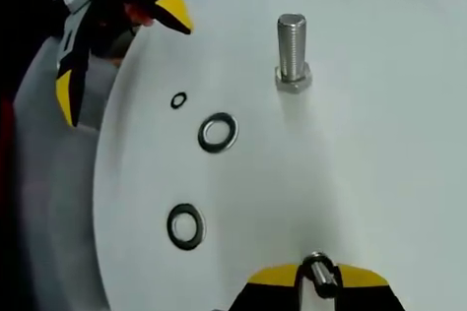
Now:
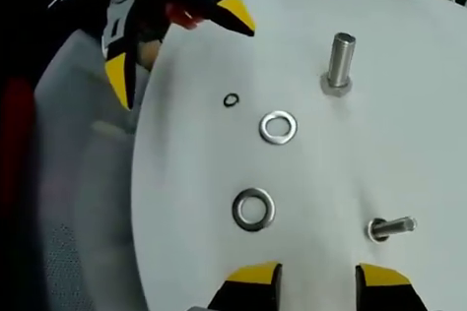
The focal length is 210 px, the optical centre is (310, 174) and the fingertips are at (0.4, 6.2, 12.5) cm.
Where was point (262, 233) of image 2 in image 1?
[195, 251]
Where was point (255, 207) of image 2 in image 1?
[187, 224]
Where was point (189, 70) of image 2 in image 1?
[149, 67]
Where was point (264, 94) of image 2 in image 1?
[211, 93]
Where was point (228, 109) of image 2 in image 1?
[175, 111]
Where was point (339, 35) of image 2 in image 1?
[283, 18]
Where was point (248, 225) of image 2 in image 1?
[181, 243]
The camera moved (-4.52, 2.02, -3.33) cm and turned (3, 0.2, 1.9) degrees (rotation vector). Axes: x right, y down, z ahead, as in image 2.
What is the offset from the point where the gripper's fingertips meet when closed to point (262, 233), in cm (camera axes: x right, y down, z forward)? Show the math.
Match in image 1: (195, 251)
Lens distortion: too large to triangulate
Depth ≈ 15.8 cm
Right of the camera ≈ -3.8 cm
Down from the camera ≈ 4.7 cm
Offset = (right, down, depth) − fingertips = (-3.8, 4.7, 15.8) − (0.4, 6.2, 12.5) = (-4.2, -1.5, 3.3) cm
Would closing now pinch that exact spot? no
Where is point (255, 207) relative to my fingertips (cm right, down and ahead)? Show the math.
Match in image 1: (187, 224)
Lens distortion: too large to triangulate
Depth ≈ 16.5 cm
Right of the camera ≈ -4.5 cm
Down from the camera ≈ 2.6 cm
Offset = (right, down, depth) − fingertips = (-4.5, 2.6, 16.5) − (0.4, 6.2, 12.5) = (-4.9, -3.6, 4.0) cm
Would closing now pinch that exact spot? no
